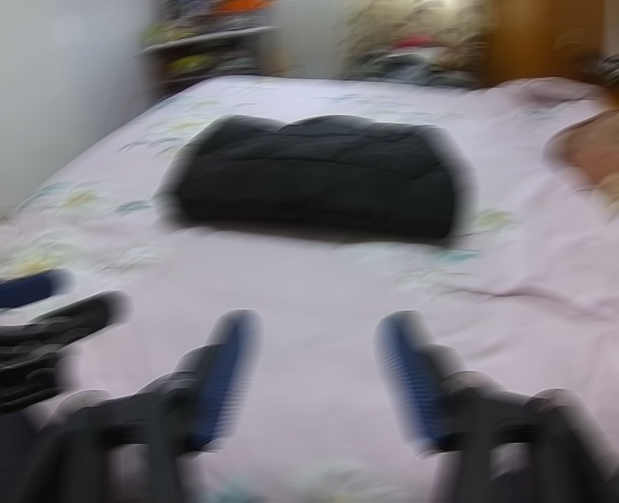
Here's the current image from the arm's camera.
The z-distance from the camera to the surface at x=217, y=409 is 7.8 cm.
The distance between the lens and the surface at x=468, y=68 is 170.0 cm.
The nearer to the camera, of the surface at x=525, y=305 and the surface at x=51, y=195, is the surface at x=525, y=305.
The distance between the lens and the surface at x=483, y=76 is 162.3 cm.
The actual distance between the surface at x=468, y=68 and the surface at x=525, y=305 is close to 201.0 cm.
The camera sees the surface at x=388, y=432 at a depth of 27.2 cm.
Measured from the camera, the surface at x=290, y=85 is 122.8 cm away.
